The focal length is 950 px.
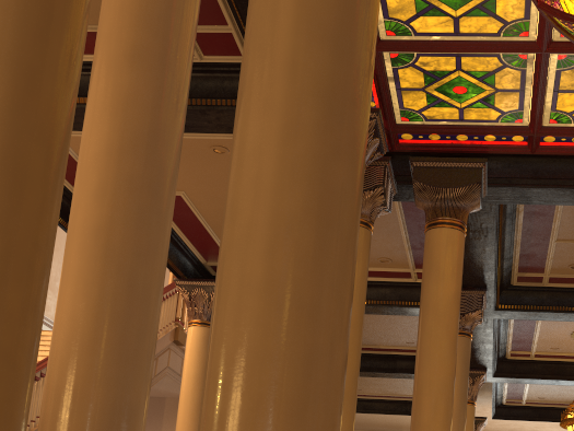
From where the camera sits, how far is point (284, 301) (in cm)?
228

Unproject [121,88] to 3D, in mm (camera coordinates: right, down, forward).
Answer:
(-573, -424, 3590)

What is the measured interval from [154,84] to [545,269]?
340 inches

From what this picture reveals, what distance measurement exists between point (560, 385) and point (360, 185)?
50.7 ft

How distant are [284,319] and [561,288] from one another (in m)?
10.3

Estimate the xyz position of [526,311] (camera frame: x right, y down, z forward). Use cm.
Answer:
(307, 118, 1203)

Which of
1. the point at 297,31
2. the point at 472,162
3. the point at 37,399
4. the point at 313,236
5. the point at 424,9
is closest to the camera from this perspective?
the point at 313,236

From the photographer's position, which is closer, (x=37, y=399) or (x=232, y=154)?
(x=232, y=154)

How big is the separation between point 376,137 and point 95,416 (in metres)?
5.10

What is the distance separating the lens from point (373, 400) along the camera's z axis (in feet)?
63.7

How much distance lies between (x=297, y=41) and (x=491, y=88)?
5.51 meters

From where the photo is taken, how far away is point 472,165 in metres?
8.27

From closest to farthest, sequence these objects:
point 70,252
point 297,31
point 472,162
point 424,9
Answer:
point 297,31 → point 70,252 → point 424,9 → point 472,162

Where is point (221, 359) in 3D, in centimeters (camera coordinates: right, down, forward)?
(-15, 34, 228)

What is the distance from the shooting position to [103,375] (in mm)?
3210

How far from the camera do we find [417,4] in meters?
6.94

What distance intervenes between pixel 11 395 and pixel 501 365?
45.4 ft

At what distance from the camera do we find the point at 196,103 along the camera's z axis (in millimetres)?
8095

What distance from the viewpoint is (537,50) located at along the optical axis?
7147mm

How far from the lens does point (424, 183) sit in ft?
27.3

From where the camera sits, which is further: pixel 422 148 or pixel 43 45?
pixel 422 148

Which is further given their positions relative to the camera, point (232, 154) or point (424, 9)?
point (424, 9)

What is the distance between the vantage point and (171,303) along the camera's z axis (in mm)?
16892
